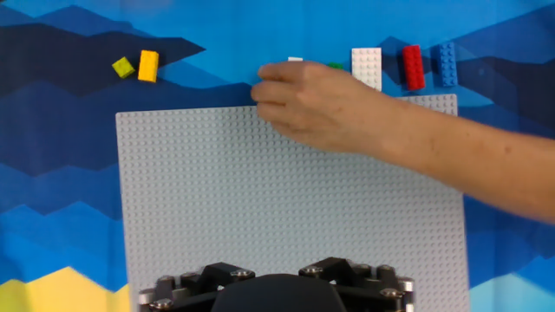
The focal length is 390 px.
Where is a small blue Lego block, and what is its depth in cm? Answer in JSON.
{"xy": [447, 64], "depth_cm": 44.2}
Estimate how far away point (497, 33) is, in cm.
44.8
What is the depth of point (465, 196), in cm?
44.8
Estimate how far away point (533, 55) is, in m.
0.449
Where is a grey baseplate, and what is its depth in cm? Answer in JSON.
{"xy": [257, 203], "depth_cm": 44.3}
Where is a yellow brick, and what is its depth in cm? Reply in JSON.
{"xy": [149, 55], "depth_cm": 43.1}
